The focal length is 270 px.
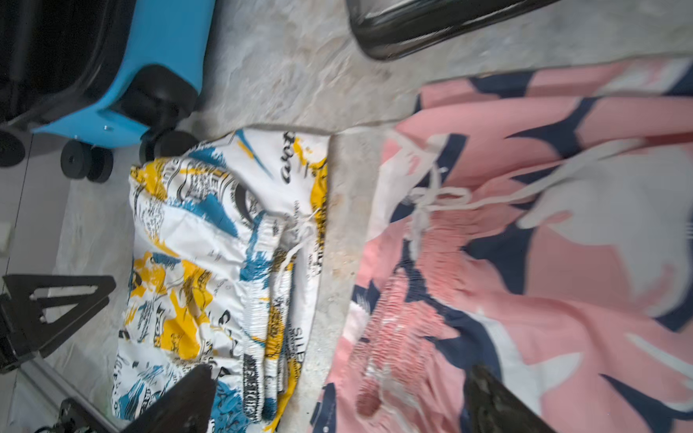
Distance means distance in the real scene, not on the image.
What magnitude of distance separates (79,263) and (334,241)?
491mm

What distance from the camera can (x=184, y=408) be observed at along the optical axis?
7.2cm

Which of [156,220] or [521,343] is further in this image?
[156,220]

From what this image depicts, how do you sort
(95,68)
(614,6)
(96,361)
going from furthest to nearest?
(96,361), (95,68), (614,6)

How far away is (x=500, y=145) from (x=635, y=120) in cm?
7.2

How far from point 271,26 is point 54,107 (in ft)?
0.792

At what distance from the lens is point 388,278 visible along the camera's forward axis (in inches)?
8.44

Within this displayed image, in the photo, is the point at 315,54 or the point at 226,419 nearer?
the point at 226,419

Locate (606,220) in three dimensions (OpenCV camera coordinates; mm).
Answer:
(154, 2, 166)

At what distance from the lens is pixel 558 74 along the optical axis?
196mm

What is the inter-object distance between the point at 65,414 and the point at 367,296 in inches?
21.04

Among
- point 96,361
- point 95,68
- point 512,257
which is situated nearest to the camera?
point 512,257

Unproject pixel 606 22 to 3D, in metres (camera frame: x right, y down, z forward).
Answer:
(0.171, -0.120, 0.191)

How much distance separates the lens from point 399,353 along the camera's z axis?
7.80 inches

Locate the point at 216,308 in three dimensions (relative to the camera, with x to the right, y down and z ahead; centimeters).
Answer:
(-13.7, 9.0, 26.9)

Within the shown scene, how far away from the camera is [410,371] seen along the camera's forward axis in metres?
0.193

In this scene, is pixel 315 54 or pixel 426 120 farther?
pixel 315 54

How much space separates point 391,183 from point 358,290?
3.54 inches

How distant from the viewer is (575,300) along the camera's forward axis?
17.0cm

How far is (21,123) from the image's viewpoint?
0.981 ft

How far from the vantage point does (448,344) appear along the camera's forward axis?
0.190 metres

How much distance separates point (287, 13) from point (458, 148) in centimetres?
25.2

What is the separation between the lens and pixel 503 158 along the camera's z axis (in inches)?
7.41
